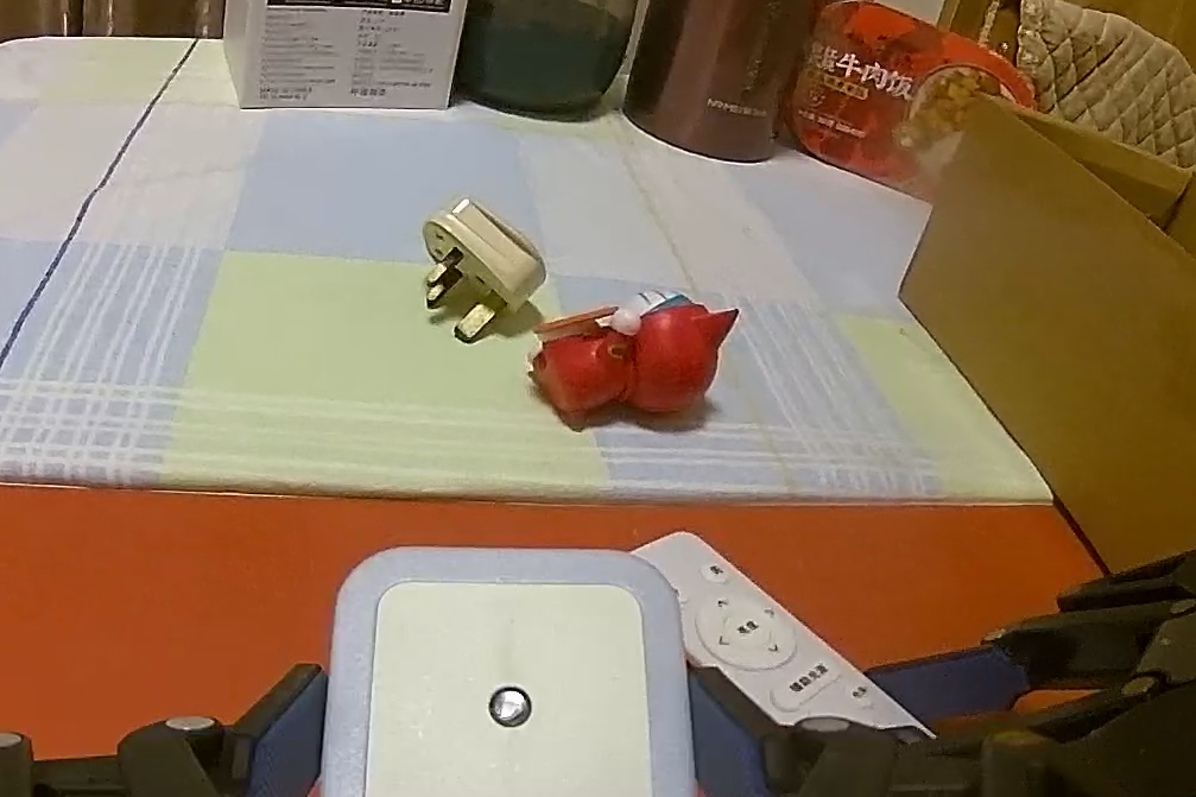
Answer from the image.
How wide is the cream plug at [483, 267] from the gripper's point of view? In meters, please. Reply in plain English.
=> Somewhere near 0.05 metres.
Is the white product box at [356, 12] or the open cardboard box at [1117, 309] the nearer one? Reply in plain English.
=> The open cardboard box is closer.
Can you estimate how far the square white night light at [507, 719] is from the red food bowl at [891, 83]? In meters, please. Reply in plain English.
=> I get 0.60 metres.
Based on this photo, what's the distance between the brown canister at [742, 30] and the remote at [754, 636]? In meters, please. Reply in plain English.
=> Looks like 0.42 metres.
